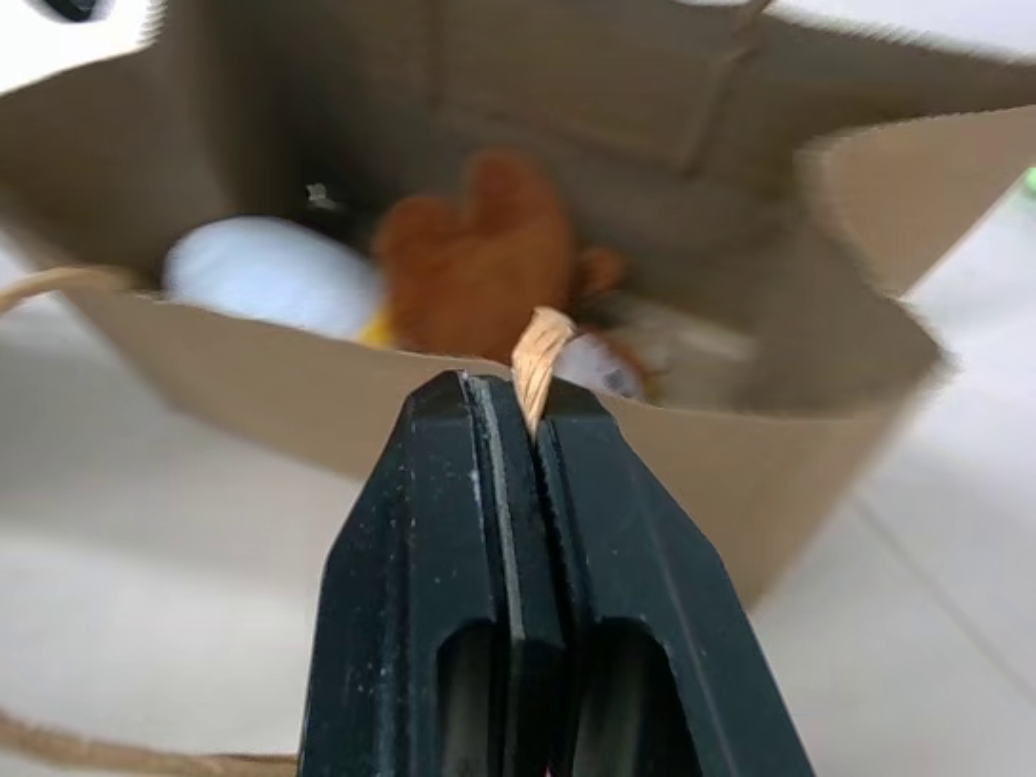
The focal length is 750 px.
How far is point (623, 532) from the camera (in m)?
0.062
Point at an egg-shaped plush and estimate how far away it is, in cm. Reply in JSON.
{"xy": [261, 275], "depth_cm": 24.0}
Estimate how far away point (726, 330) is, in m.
0.265
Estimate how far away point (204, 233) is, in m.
0.253
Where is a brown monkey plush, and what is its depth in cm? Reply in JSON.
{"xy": [484, 263], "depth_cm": 24.4}
